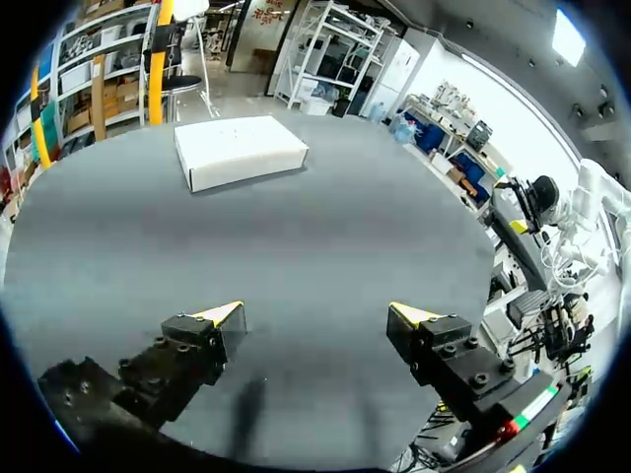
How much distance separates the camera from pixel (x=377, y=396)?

It's roughly 15.8 centimeters from the lens.

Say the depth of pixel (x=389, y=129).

Close to 369.2 centimeters.

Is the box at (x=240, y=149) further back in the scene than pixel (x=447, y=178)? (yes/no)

No.

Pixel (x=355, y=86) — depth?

That's 295.7 centimeters.

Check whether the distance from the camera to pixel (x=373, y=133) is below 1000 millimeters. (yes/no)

Yes.

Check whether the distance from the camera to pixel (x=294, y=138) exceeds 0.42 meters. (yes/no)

No.

